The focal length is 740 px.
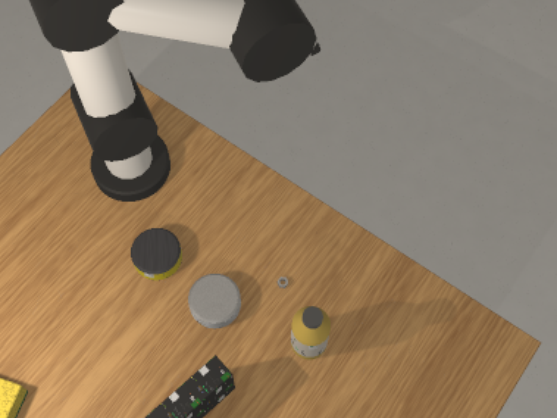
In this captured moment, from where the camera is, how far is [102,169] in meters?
1.305

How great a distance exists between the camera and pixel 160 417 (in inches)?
41.77

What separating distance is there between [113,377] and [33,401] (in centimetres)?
13.1

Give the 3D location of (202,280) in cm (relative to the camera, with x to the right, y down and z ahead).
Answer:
(-12.5, 11.7, 121.6)

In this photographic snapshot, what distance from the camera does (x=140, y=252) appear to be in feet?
4.056

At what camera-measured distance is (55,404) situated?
3.803 feet

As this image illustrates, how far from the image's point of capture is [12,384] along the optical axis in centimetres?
113.1

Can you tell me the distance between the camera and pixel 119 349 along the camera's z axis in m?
1.199

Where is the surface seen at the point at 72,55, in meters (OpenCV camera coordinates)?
(-0.279, -0.208, 0.985)

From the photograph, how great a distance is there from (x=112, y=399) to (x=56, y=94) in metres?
1.452

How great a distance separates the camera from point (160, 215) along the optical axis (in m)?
1.305

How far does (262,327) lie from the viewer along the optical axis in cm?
121.9

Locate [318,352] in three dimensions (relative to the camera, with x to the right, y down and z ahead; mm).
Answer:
(61, 222, 1169)

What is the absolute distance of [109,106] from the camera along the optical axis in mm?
1097

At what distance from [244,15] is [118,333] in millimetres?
570
